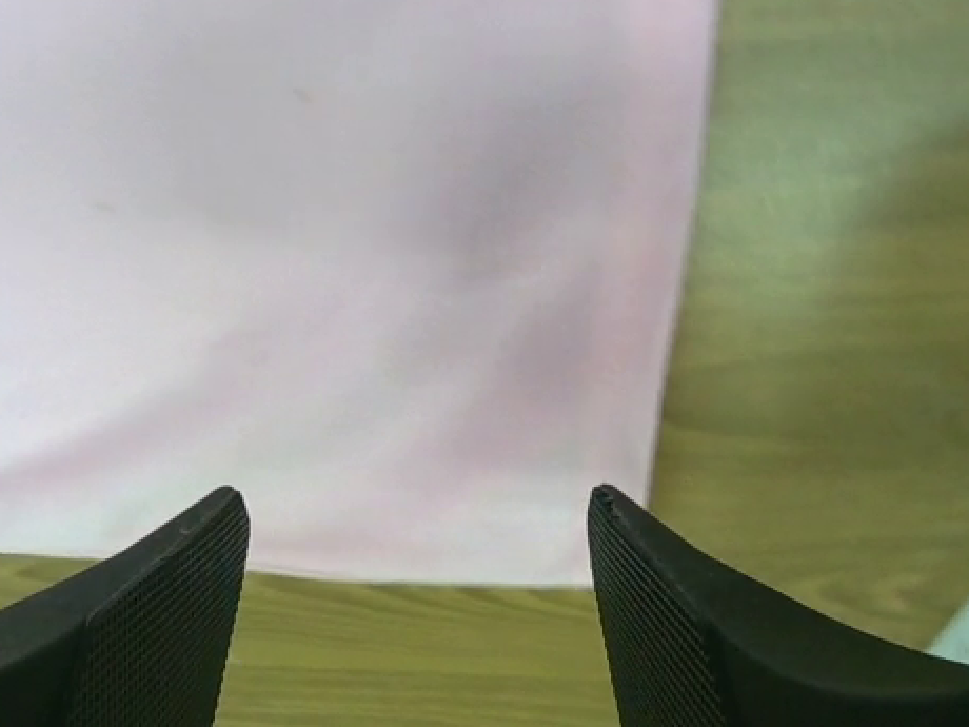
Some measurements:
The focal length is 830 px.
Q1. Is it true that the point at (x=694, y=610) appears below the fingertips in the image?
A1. Yes.

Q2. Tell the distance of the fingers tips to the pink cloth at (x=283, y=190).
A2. 3.5 inches.

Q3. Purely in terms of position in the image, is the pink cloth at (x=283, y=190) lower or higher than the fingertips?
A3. Higher.

